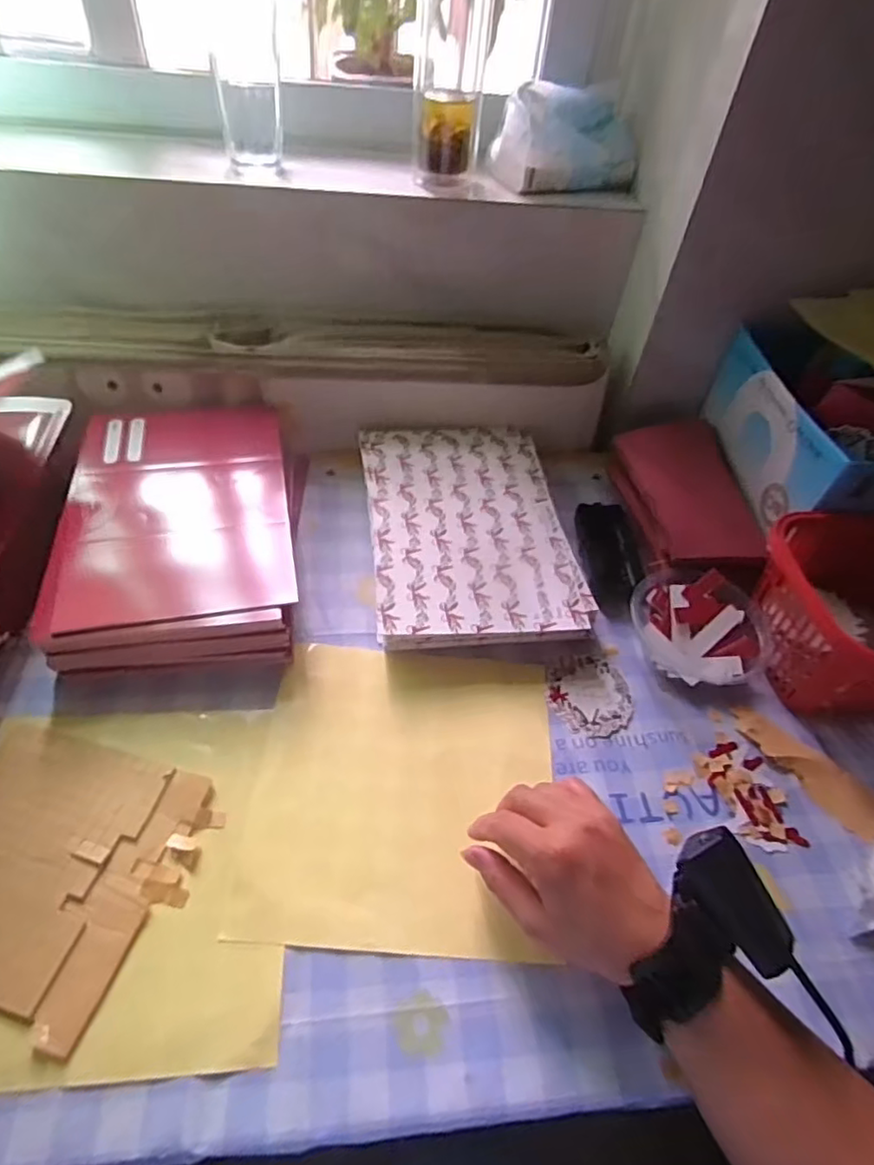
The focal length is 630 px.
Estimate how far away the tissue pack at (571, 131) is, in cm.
63.0
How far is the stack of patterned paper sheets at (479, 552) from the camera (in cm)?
60.2
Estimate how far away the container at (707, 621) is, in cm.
54.6
